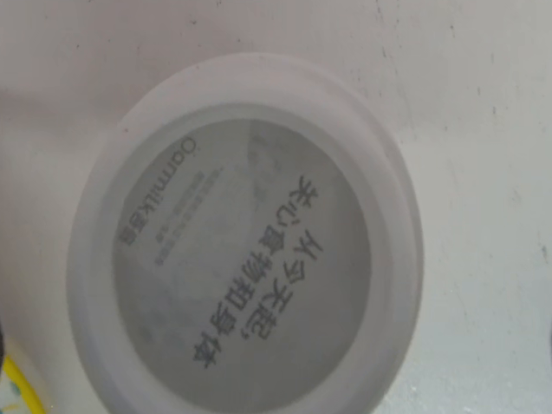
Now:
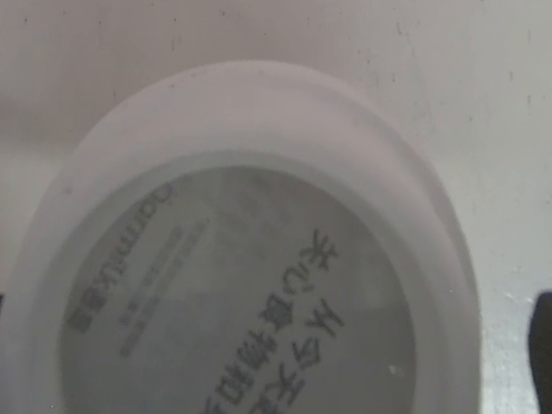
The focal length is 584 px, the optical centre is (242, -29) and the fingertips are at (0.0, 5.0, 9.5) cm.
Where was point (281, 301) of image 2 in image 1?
[276, 231]
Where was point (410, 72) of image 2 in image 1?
[393, 86]
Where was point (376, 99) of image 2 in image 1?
[357, 91]
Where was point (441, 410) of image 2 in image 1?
[383, 316]
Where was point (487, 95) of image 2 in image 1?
[458, 105]
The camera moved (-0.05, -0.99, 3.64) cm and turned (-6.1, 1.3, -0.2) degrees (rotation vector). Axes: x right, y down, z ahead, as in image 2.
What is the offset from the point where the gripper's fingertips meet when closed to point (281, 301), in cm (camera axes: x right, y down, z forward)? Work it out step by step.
Same point in image 1: (276, 231)
Lens distortion: small
With the camera's turn undone = (276, 231) rotated by (6.1, -1.3, 0.2) degrees = (261, 159)
Parallax in y = 159 - 301 = -142 px
Pixels from centre = 159 - (-29) = 188 px
Depth = (focal length · move down - pixels from centre · move ahead) / parallax = (584 · (-0.99) - 188 · 3.64) / (-142) = (-578.16 - 684.32) / (-142) = -1262.48 / (-142) = 8.9 cm
Right of the camera ≈ 0.6 cm
Down from the camera ≈ 4.7 cm
Offset = (right, down, depth) - fingertips = (0.6, 4.7, 8.9) - (0.0, 5.0, 9.5) = (0.6, -0.3, -0.6) cm
Would the fingertips close on that exact spot? yes
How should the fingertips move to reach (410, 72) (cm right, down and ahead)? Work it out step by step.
Same point in image 1: (393, 86)
Lens distortion: small
With the camera's turn undone = (393, 86) rotated by (6.1, -1.3, 0.2) degrees = (376, 23)
Parallax in y = 23 - 72 = -49 px
Pixels from centre = 23 - (-29) = 52 px
Depth = (focal length · move down - pixels from centre · move ahead) / parallax = (584 · (-0.99) - 52 · 3.64) / (-49) = (-578.16 - 189.28) / (-49) = -767.44 / (-49) = 15.7 cm
Right of the camera ≈ 4.5 cm
Down from the camera ≈ 2.5 cm
Offset = (right, down, depth) - fingertips = (4.5, 2.5, 15.7) - (0.0, 5.0, 9.5) = (4.5, -2.5, 6.2) cm
Would the fingertips close on that exact spot? no
